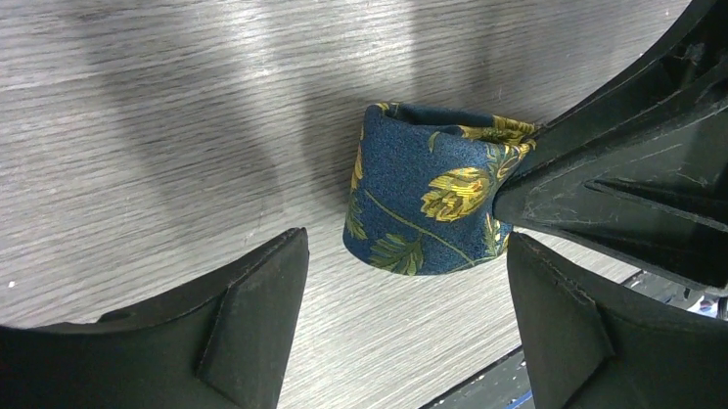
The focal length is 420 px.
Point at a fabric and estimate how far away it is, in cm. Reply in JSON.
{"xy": [439, 155], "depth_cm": 13.2}
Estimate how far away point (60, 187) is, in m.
0.120
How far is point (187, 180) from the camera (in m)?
0.137
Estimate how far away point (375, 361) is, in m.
0.227
